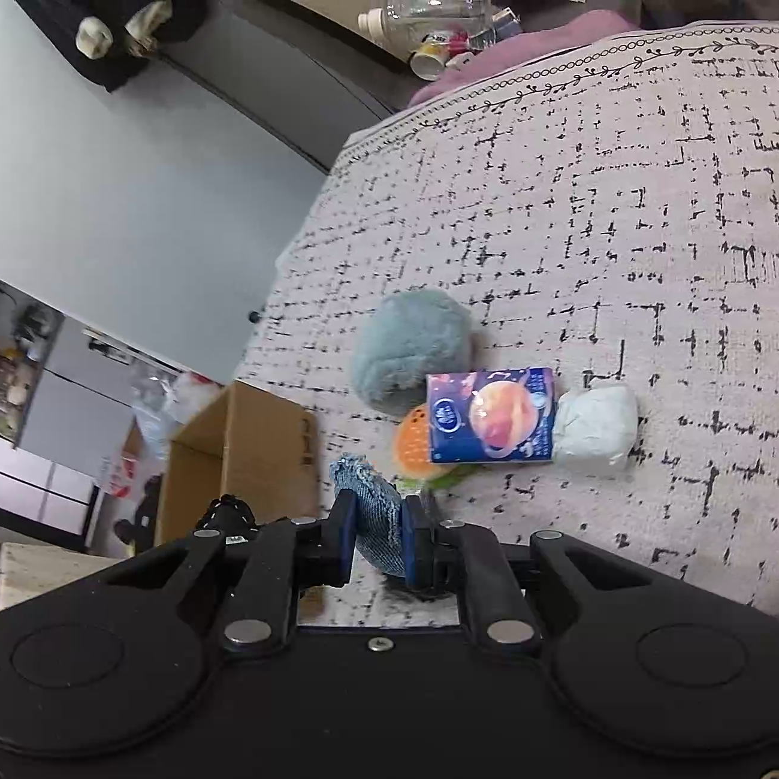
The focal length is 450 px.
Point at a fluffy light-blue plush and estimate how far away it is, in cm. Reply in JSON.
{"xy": [413, 351], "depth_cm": 26.7}
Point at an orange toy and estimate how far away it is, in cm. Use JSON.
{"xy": [416, 447], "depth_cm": 27.0}
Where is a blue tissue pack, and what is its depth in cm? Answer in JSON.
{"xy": [491, 414], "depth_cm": 23.3}
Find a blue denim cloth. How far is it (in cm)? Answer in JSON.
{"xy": [377, 516], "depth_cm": 12.8}
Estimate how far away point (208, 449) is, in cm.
46.9
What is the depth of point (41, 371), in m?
1.936
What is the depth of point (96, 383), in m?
2.159
